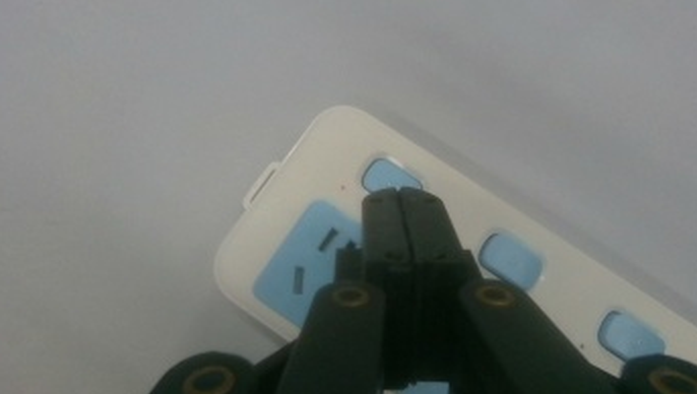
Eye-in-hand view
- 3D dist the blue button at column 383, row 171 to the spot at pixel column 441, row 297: 6.3 cm
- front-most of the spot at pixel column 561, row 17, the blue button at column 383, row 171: The blue button at column 383, row 171
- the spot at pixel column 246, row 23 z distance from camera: 17.8 cm
